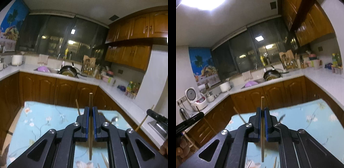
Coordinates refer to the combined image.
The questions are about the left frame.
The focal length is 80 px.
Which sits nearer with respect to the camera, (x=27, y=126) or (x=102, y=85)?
(x=27, y=126)

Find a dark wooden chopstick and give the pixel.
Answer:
(90, 101)

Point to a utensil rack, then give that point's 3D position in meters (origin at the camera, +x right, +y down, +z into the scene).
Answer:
[89,66], at (0.099, -0.359, 1.569)

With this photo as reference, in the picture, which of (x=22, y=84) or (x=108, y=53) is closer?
(x=22, y=84)

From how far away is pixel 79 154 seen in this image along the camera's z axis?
0.803 feet

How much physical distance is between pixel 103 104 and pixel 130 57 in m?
0.833

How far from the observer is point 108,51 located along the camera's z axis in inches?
68.72

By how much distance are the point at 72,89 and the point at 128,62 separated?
0.985 metres

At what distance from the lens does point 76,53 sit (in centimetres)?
175.9

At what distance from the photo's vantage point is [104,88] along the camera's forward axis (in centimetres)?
117.3

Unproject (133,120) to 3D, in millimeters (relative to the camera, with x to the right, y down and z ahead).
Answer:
(419, 314, 537)

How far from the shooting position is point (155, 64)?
0.644 m

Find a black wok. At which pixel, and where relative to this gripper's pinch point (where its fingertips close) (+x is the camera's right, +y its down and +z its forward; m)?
(69, 69), offset (-0.250, -0.280, 1.152)

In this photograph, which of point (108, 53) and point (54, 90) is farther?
point (108, 53)

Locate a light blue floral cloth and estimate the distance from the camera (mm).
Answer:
(44, 122), 367 mm

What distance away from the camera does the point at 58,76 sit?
114.5 cm

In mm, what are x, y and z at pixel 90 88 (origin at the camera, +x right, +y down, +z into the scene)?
(111, 70, 1326)

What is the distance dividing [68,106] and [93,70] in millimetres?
863

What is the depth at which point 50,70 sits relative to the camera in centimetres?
146.2

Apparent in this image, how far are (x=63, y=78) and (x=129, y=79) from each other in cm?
118.3

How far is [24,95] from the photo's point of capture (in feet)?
3.639

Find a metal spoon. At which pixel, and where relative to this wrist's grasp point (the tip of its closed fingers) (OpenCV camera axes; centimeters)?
[114,119], offset (23.1, 24.1, 42.5)
